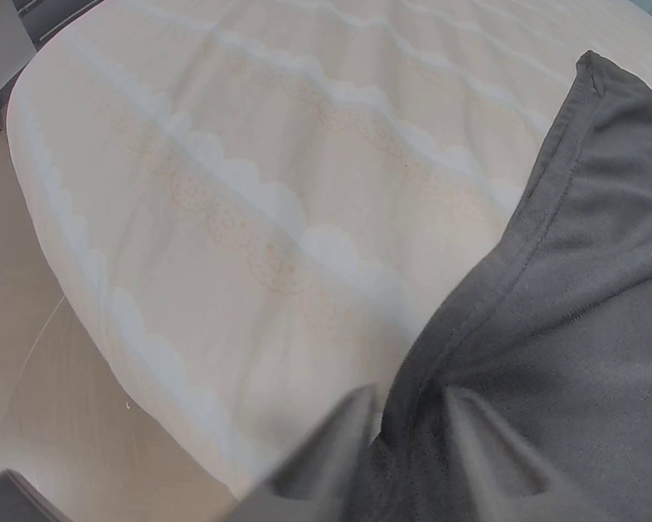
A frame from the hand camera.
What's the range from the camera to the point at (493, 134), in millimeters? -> I'd say 135 millimeters.
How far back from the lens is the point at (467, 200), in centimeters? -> 12.1 centimeters or so.
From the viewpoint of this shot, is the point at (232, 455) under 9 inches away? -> Yes.
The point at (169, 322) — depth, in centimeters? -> It's roughly 11.2 centimeters from the lens.
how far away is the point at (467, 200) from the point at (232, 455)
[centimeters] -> It comes to 14.3 centimeters.
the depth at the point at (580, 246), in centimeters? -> Its depth is about 10.0 centimeters.
